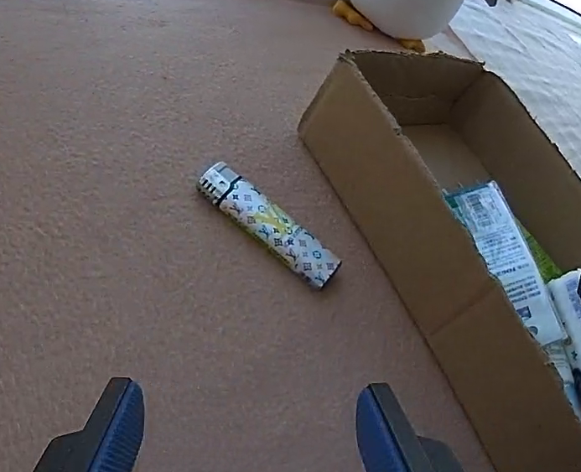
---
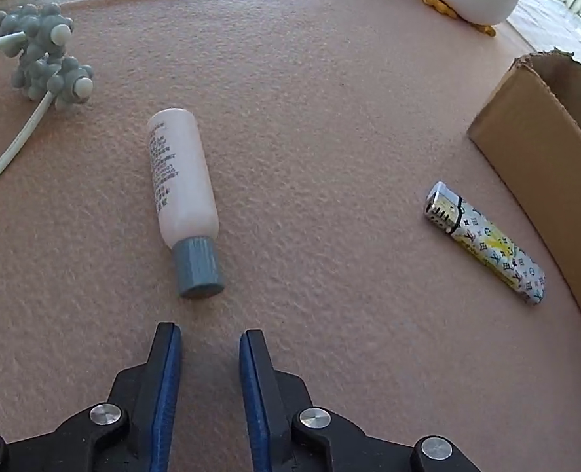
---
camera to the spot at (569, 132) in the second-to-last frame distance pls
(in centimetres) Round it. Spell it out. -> fifty-nine centimetres
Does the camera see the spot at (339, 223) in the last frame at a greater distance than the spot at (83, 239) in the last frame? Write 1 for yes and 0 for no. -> 1
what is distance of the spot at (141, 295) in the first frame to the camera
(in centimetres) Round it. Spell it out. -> twenty-one centimetres
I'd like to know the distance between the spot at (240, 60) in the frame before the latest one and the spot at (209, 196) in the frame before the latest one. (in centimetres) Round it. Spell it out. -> fourteen centimetres
